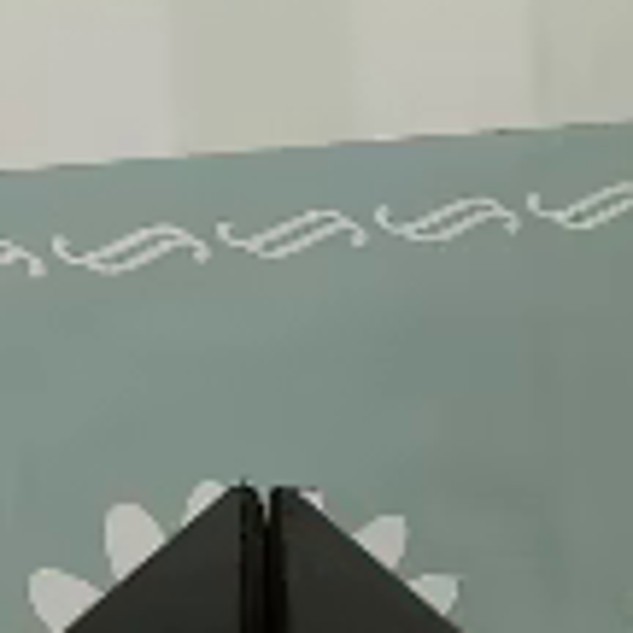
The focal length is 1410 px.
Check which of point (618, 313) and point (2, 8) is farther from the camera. point (618, 313)
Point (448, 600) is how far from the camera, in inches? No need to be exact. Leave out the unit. 13
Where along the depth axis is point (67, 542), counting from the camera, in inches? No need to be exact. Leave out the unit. 12
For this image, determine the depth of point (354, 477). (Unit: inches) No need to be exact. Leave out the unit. 13
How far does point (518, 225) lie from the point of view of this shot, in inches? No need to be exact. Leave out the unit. 13
